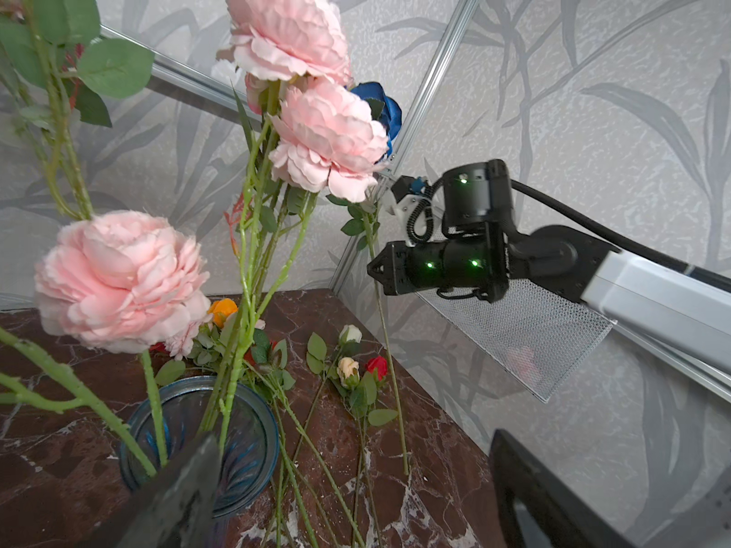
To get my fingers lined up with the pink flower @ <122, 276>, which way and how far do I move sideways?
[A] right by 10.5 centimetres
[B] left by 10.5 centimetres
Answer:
B
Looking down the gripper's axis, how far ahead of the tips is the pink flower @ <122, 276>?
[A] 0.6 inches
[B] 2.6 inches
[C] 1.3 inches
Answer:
B
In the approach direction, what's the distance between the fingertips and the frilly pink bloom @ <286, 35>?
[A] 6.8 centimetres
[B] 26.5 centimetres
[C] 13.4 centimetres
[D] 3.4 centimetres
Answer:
C
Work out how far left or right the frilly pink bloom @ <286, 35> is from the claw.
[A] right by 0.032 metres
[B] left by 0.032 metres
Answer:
B
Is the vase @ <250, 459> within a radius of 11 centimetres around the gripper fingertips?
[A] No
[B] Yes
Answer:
A
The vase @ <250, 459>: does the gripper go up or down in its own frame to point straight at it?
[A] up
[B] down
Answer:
B
